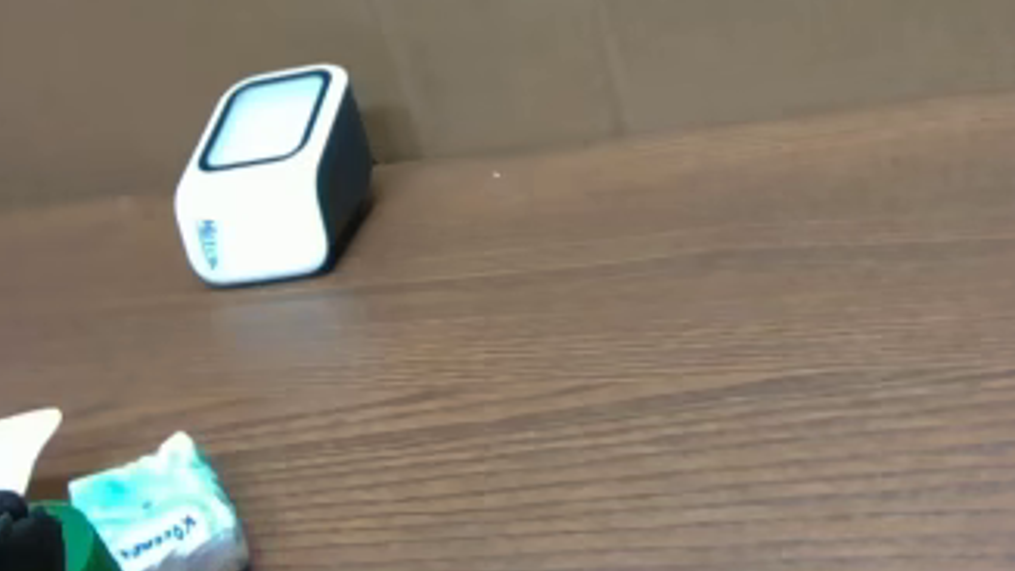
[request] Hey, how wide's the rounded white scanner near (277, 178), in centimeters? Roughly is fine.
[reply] That'd be about 12cm.
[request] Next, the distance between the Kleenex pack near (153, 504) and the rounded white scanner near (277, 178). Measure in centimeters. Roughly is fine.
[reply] That's roughly 22cm.
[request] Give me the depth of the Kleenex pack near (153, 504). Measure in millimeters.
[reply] 376mm from the camera.
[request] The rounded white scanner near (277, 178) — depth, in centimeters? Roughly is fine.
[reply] About 56cm.
